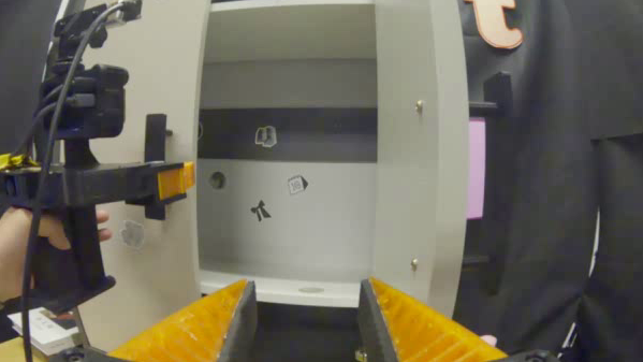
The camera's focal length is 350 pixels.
* **the spot at x=193, y=101 z distance from camera:** 41.9 centimeters
* **depth diff the spot at x=244, y=102 - the spot at x=407, y=0:** 52.9 centimeters
* **the shoe cabinet at x=264, y=111 camera range:** 73.1 centimeters
* **the spot at x=398, y=356 vs the spot at x=455, y=97 nearer:** The spot at x=398, y=356
* **sensor-to-spot at x=477, y=91 distance:** 88.3 centimeters
* **depth at the spot at x=148, y=0:** 41.8 centimeters
